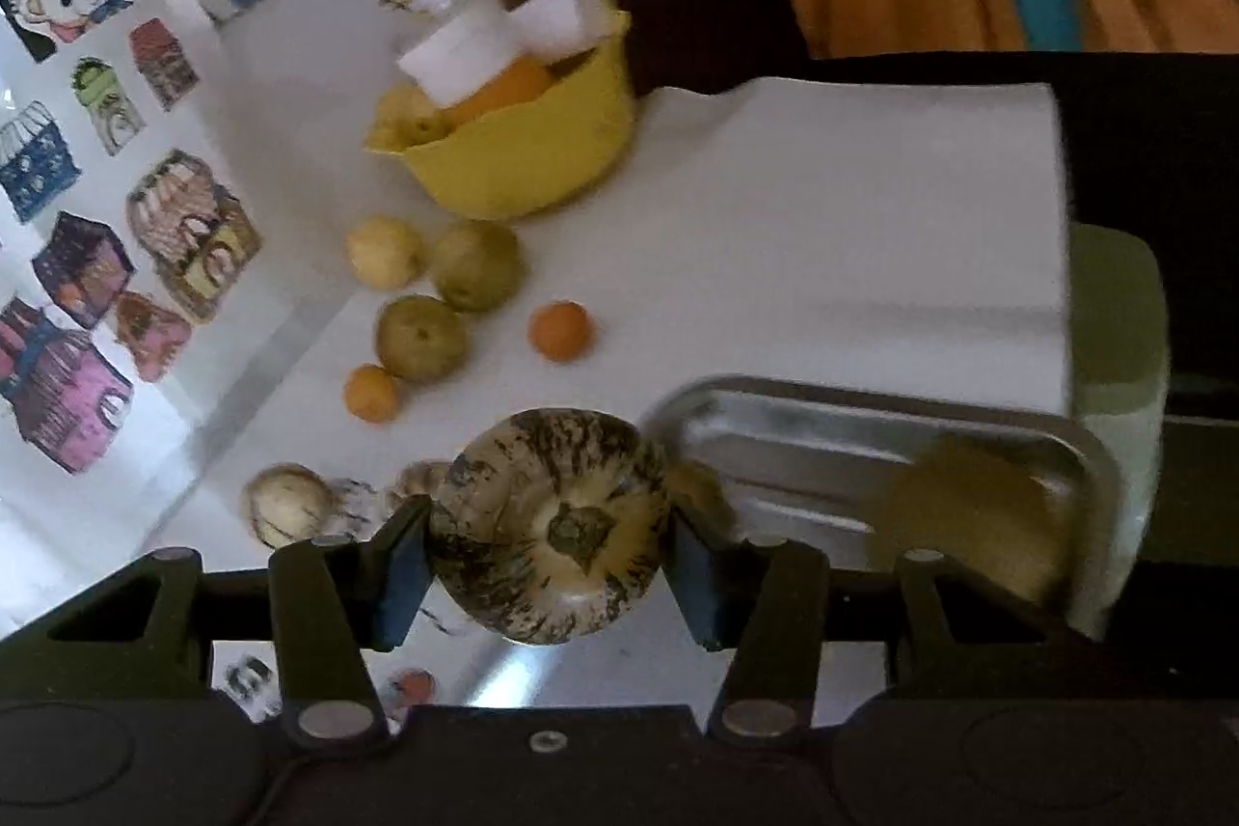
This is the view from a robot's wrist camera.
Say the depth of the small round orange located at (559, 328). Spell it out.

three hundred eighty-one millimetres

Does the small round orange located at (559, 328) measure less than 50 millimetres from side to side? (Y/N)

Y

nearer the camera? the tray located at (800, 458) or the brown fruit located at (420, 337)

the tray

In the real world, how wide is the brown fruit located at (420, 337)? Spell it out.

fifty-three millimetres

